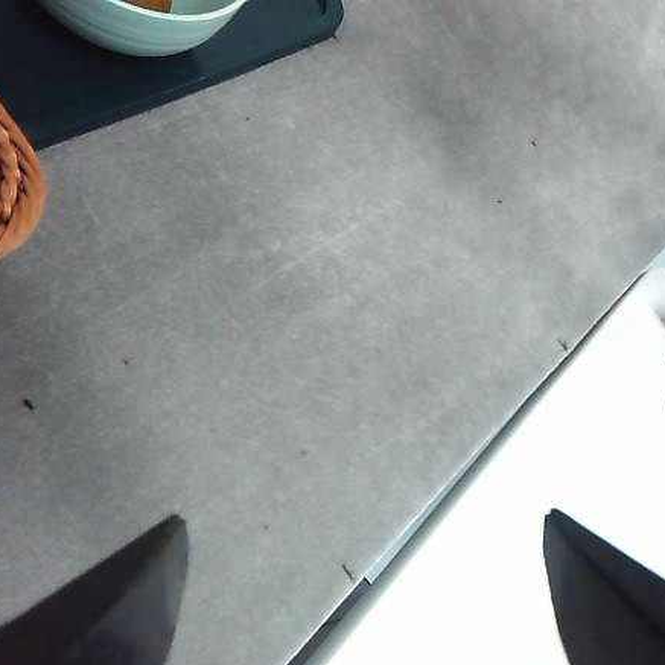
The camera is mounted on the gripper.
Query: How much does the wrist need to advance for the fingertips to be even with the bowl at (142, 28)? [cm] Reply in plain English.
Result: The gripper's remaining advance to be level with the bowl at (142, 28) is 23.8 centimeters.
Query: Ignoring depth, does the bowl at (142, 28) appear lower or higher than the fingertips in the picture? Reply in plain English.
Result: The bowl at (142, 28) is higher in the picture.
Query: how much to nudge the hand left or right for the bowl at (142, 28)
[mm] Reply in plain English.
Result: In the left-right direction, the bowl at (142, 28) is displaced from the claw by 101 millimeters to the left.
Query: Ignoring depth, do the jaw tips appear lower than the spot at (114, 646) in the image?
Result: No.
